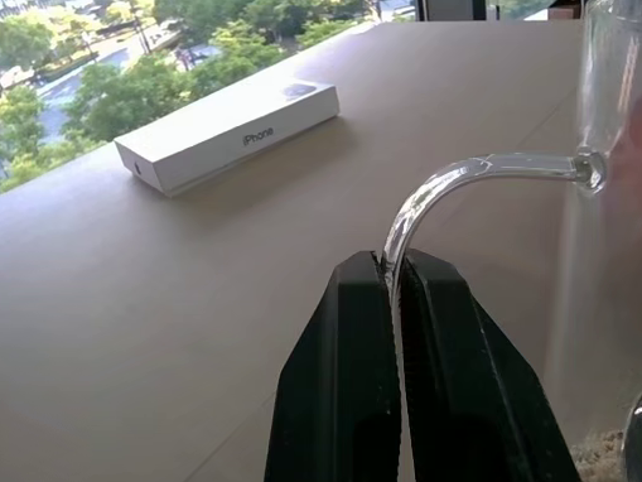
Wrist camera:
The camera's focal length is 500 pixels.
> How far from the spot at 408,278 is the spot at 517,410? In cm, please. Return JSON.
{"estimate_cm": 3.0}
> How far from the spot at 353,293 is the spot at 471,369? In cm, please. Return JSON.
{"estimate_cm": 2.0}
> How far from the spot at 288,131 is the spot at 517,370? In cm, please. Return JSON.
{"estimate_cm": 37.3}
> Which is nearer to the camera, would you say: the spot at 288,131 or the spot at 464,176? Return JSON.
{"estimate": "spot at 464,176"}
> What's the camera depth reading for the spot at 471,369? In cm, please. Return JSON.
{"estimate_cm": 6.4}
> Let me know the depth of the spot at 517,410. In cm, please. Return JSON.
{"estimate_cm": 6.1}
